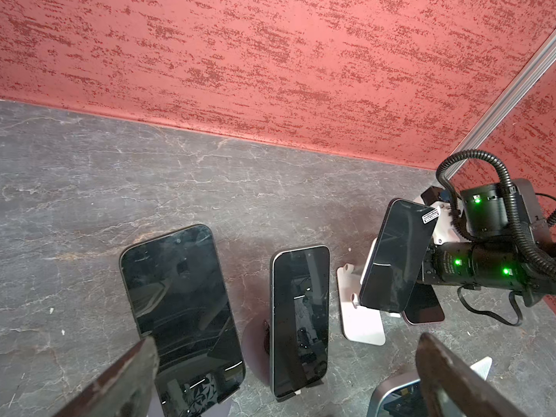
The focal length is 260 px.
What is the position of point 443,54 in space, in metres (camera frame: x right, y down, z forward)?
(0.376, -0.328, 0.567)

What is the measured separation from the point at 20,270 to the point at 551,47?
42.14 inches

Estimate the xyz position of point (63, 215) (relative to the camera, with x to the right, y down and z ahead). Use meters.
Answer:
(-0.297, 0.008, 0.373)

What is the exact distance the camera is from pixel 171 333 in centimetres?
21.4

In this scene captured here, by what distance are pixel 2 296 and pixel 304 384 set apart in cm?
34.1

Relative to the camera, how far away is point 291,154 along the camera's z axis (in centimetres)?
63.1

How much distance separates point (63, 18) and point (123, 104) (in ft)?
0.491

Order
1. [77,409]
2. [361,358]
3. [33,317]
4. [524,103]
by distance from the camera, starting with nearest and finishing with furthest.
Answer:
[77,409], [33,317], [361,358], [524,103]

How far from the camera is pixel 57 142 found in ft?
1.481

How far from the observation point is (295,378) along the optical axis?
0.282 meters

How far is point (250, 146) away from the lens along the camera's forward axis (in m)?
0.604

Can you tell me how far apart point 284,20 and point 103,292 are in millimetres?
499

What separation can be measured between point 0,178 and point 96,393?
0.472m

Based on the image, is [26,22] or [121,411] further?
[26,22]

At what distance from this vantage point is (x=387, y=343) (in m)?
0.386

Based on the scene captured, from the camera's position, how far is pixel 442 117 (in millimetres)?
696

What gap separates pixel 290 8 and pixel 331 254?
422 millimetres

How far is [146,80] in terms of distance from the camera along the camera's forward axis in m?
0.519

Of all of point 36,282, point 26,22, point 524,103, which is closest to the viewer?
point 36,282

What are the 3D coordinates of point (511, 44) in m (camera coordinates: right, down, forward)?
(0.545, -0.358, 0.576)

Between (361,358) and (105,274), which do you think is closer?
(105,274)

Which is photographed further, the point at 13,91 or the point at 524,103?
the point at 524,103

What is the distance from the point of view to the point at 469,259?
340mm
